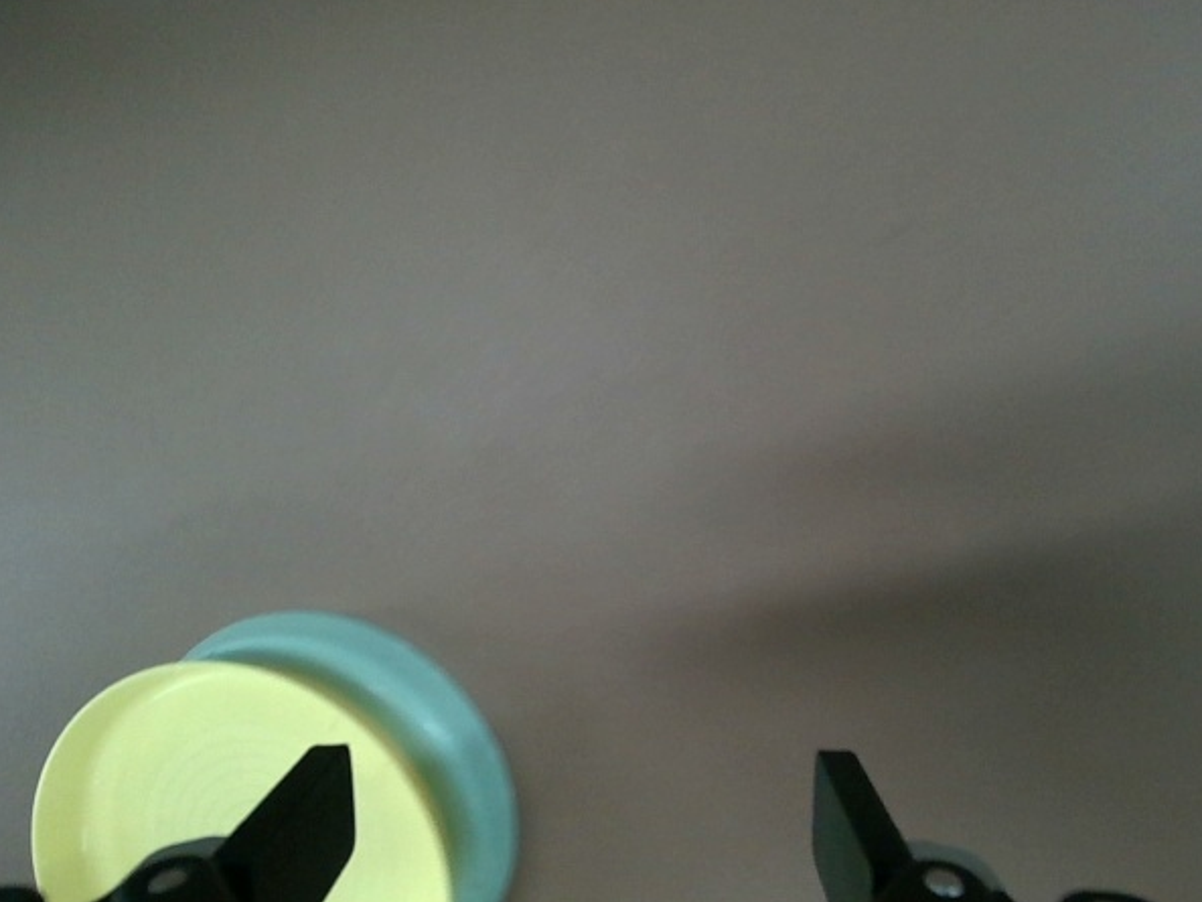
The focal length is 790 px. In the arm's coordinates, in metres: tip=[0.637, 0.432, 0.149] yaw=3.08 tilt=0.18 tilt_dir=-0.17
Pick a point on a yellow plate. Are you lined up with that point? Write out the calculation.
Yellow plate: pixel (161, 765)
Going straight down, the gripper lands at: (679, 601)
Offset right in the image ≈ -0.209 m
Offset up in the image ≈ -0.068 m
Image right, in the arm's axes = (cos(yaw), sin(yaw)) = (cos(3.08), sin(3.08)) = (-0.998, 0.062)
Image up, in the arm's axes = (-sin(yaw), cos(yaw)) = (-0.062, -0.998)
Move = offset right × image right + offset up × image up = -0.209 × (-0.998, 0.062) + (-0.068) × (-0.062, -0.998) = (0.213, 0.055) m
Goal = tip + move = (0.637, 0.432) + (0.213, 0.055) = (0.850, 0.487) m
Distance to move = √(0.213² + 0.055²) = 0.220 m
Lined up (within 0.02 m)? 0.220 ≥ 0.02, so no
